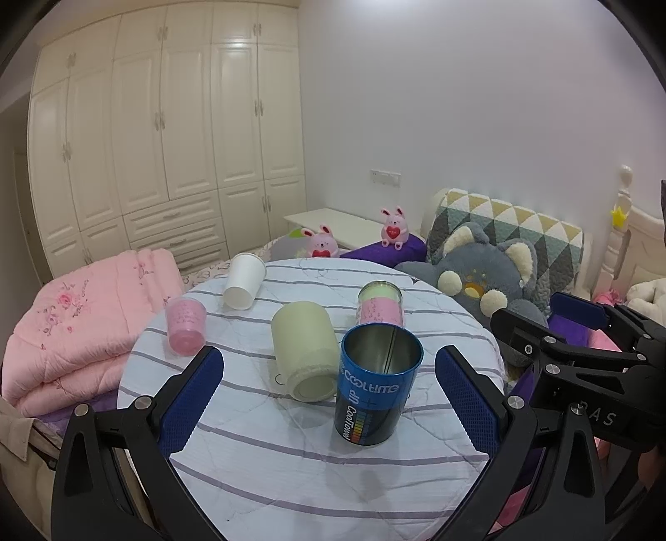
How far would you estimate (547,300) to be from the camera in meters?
0.632

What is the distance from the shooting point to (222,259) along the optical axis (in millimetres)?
1993

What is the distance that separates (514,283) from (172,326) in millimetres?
891

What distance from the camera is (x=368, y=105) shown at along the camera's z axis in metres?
1.322

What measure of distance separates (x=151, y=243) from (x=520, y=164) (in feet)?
7.467

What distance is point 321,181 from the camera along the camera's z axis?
6.526 feet

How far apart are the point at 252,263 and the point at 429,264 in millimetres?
711

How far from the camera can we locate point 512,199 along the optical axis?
0.860 metres

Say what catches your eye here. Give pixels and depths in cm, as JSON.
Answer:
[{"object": "round table", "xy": [291, 491], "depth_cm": 16.1}]

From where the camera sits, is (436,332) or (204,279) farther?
(204,279)

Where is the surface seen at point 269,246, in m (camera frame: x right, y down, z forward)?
(-0.383, -0.180, 1.657)

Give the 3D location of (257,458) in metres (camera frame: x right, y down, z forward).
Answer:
(-0.067, 0.176, 0.192)

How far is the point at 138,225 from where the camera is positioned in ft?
4.860

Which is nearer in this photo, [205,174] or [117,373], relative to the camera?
[117,373]

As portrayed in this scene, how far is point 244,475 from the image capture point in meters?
0.172

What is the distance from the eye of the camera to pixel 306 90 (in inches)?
67.82

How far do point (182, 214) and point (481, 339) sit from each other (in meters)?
1.960

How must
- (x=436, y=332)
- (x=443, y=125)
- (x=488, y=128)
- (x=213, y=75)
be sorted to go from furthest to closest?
(x=213, y=75) → (x=443, y=125) → (x=488, y=128) → (x=436, y=332)
